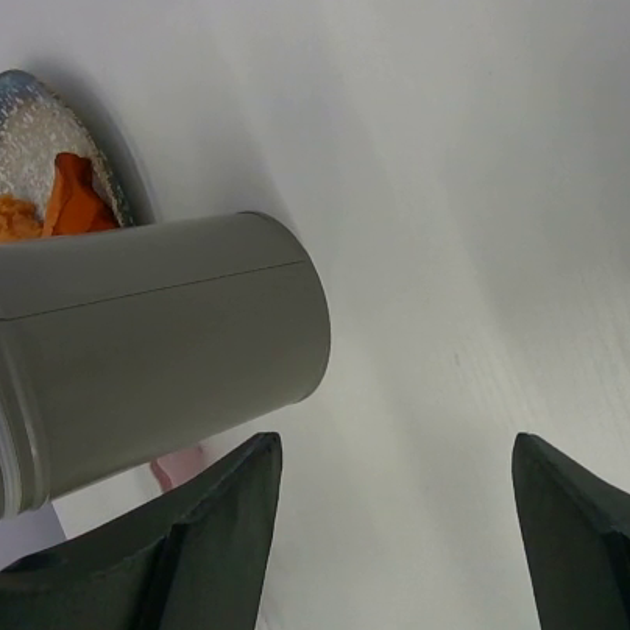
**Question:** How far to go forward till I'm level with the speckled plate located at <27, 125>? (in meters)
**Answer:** 0.341

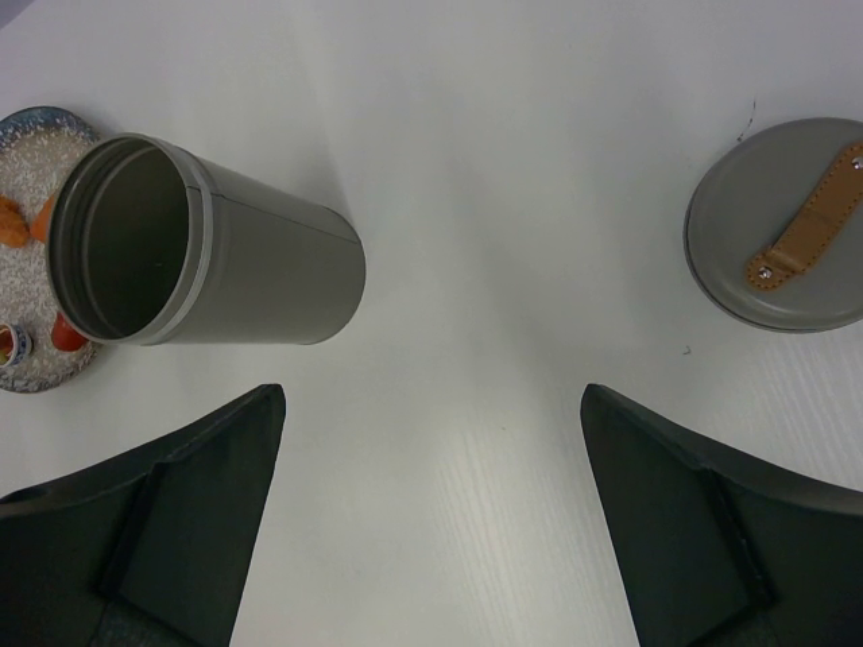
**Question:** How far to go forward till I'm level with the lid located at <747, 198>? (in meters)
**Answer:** 0.144

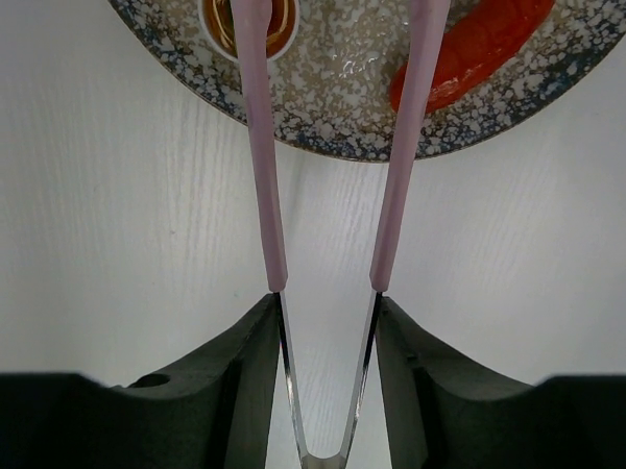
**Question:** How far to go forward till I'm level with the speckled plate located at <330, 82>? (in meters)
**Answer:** 0.117

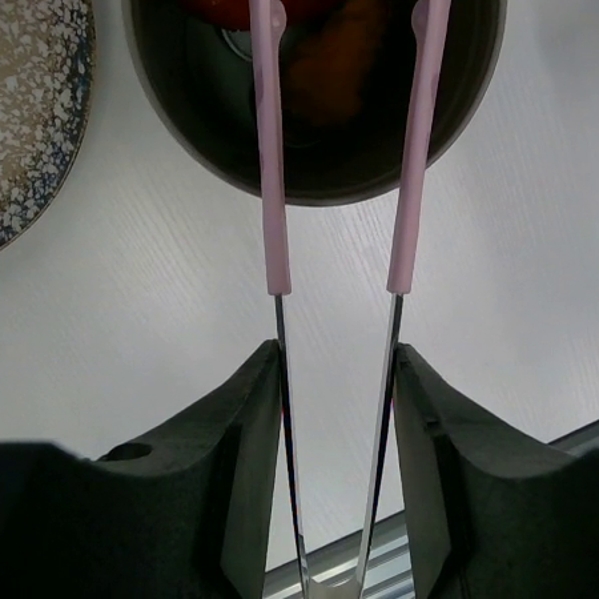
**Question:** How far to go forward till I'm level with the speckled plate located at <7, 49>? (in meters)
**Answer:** 0.165

